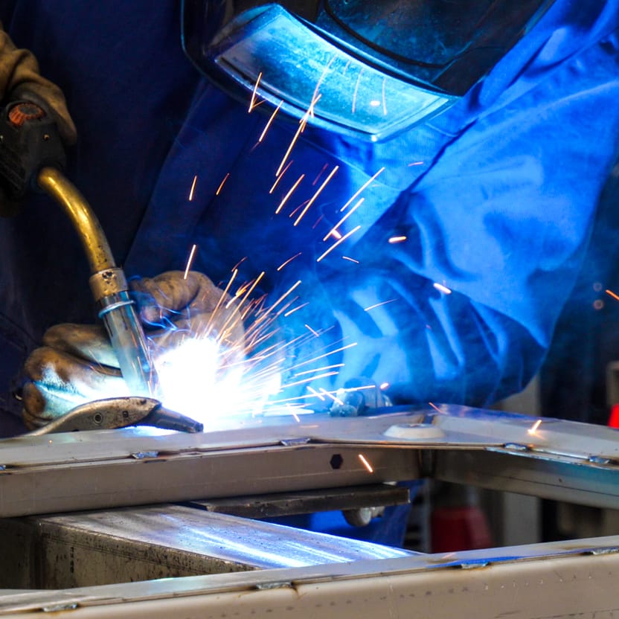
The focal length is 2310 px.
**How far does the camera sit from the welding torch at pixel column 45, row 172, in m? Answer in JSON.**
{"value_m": 1.84}

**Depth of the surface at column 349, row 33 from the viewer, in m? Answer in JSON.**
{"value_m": 1.61}

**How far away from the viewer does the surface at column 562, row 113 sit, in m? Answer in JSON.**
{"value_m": 2.00}

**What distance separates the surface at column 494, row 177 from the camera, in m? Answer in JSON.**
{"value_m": 2.00}

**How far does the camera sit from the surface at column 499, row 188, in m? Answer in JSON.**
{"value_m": 2.00}

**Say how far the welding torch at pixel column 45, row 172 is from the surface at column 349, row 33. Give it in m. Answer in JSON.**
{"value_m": 0.34}

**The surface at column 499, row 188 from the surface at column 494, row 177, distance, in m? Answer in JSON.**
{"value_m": 0.01}

